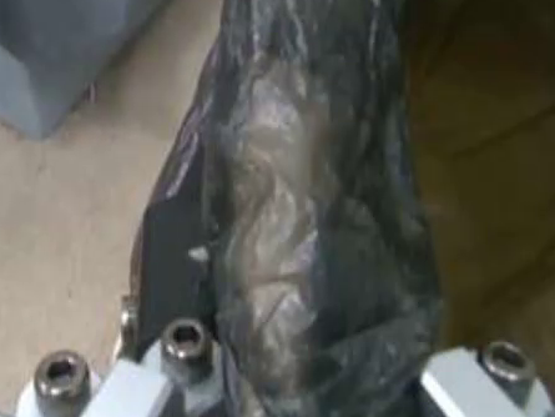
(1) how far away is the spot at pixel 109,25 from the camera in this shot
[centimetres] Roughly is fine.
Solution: Looks like 57 cm.
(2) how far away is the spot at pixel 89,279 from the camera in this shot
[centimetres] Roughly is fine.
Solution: Looks like 57 cm.
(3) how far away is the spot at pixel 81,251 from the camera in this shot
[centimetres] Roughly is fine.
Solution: Looks like 59 cm.
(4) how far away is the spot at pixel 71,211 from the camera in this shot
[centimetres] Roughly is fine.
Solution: Looks like 61 cm.
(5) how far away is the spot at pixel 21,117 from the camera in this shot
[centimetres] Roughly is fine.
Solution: Looks like 65 cm.
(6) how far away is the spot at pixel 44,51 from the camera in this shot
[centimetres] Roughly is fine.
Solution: Looks like 56 cm.
